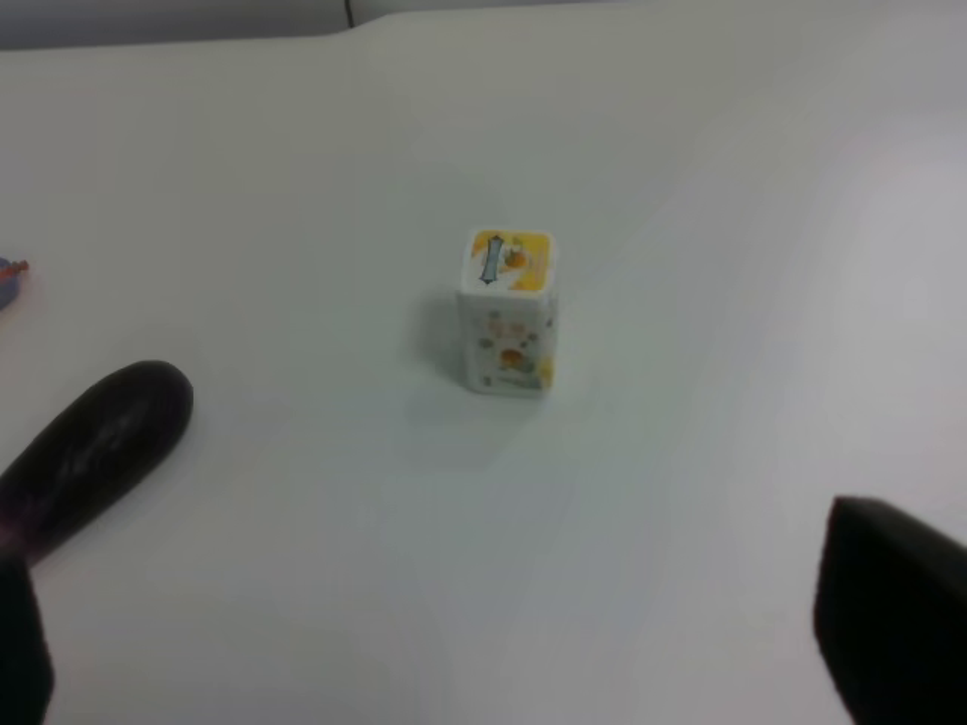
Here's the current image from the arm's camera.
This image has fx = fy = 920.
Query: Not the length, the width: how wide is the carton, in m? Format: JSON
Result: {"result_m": 0.041}
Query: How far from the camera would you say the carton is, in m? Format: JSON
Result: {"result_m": 0.383}
